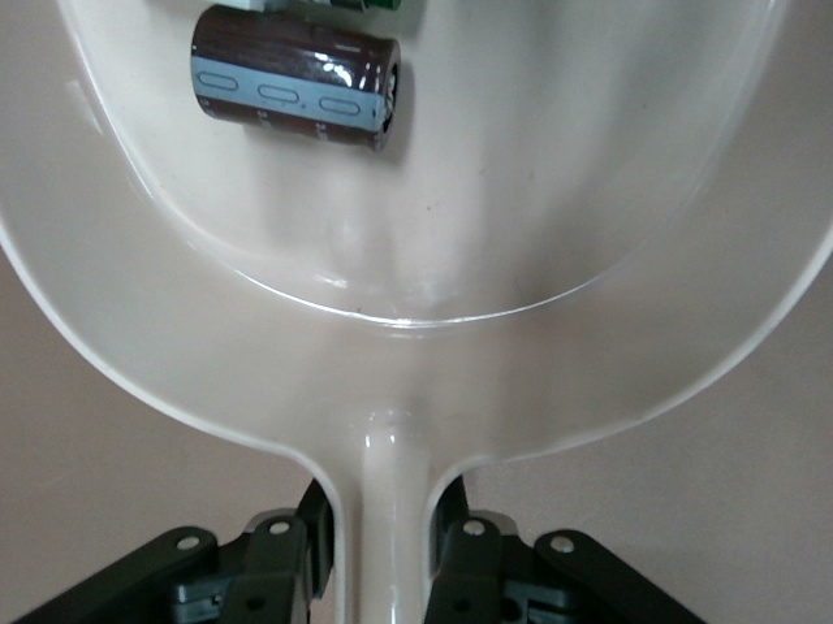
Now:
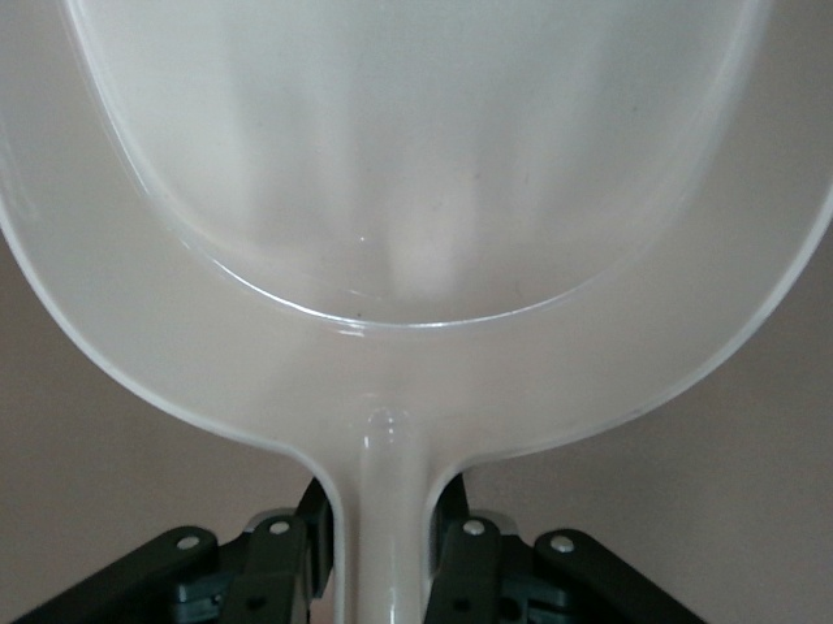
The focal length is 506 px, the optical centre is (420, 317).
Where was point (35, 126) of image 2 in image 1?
[120, 291]
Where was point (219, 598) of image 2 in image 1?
on the gripper
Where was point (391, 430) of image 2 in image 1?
moved
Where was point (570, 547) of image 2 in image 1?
on the gripper
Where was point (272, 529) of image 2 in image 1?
on the gripper
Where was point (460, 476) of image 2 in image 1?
on the gripper
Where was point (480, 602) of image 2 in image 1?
on the gripper
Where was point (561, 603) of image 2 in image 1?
on the gripper
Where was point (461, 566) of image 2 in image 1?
on the gripper
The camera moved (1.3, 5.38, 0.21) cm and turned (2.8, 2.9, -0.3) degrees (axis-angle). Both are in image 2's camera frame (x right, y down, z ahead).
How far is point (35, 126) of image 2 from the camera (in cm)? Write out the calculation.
Same point in image 1: (120, 291)
Lens distortion: small
Corrected for the turn = (120, 291) rotated by (-2.8, -2.9, 0.3) degrees = (85, 314)
Shift in y = 314 - 126 = 188 px
Pixels from centre = 314 - 317 = -3 px
Depth = (focal length * move down - pixels from centre * move ahead) / shift = (506 * 5.38 - (-3) * 0.21) / 188 = (2722.28 - (-0.63)) / 188 = 2722.91 / 188 = 14.5 cm
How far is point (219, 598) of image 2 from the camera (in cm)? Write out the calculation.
Same point in image 1: it moves with the camera, so can't triangulate
Estimated depth ≈ 10.6 cm
